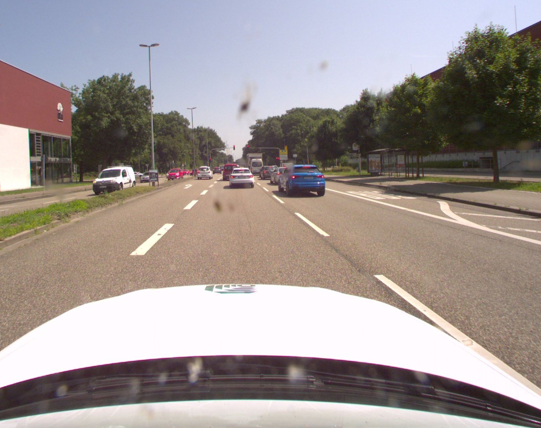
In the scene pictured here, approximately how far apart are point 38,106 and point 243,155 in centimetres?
3296

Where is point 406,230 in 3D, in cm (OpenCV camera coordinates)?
(302, 32, 780)

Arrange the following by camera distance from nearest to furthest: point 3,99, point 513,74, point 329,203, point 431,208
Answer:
point 431,208
point 329,203
point 513,74
point 3,99

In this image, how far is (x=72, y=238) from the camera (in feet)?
21.2

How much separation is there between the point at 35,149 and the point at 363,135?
3905 centimetres

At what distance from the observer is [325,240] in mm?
6649

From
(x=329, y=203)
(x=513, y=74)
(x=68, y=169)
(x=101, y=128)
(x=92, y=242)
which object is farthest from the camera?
(x=68, y=169)

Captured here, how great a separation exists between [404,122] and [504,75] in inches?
350

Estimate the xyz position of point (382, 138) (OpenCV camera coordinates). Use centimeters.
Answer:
(860, -604, 2546)

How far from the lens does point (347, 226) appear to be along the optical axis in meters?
8.25

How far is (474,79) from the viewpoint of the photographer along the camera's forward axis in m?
16.0

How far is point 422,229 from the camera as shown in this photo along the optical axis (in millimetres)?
7929

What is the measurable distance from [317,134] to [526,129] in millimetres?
32701

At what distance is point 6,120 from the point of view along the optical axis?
98.0 feet

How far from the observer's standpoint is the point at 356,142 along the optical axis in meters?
31.5

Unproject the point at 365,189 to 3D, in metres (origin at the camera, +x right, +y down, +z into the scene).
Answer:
(5.60, -1.59, 20.04)

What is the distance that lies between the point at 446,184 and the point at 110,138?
38.4 metres

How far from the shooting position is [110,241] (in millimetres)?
6299

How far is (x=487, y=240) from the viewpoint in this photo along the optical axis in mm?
6972

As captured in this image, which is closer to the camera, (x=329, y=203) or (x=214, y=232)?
(x=214, y=232)

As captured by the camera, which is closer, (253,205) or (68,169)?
(253,205)

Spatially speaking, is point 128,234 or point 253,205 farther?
point 253,205

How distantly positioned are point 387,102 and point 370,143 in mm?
5043
